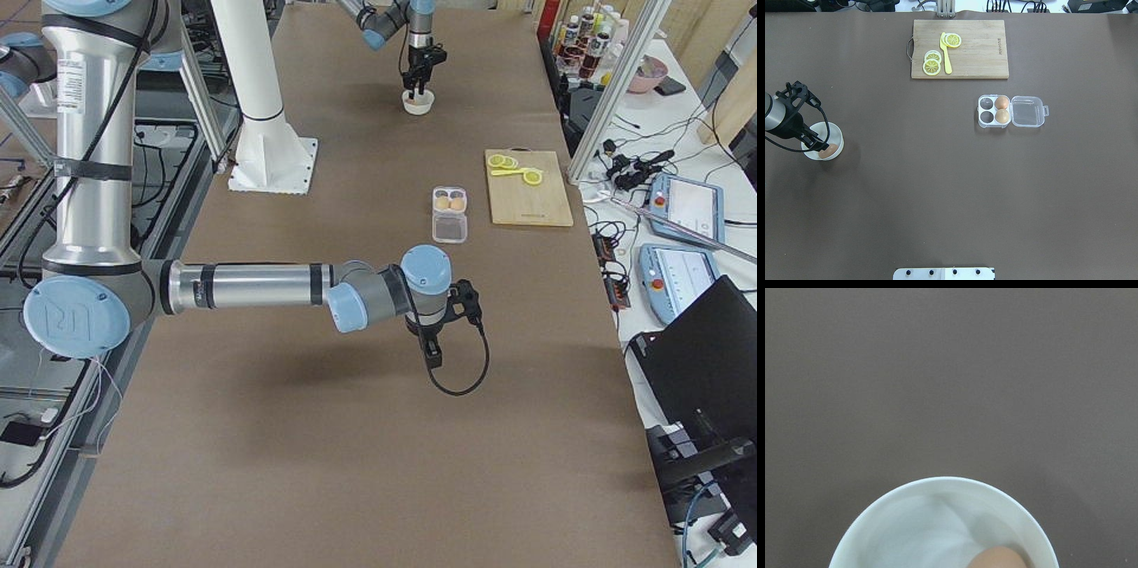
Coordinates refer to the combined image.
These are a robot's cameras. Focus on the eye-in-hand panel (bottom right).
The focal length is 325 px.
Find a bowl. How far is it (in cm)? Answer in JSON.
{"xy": [862, 551], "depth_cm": 18.4}
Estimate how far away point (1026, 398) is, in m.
0.227
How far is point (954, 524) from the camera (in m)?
0.202
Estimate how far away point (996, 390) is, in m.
0.225
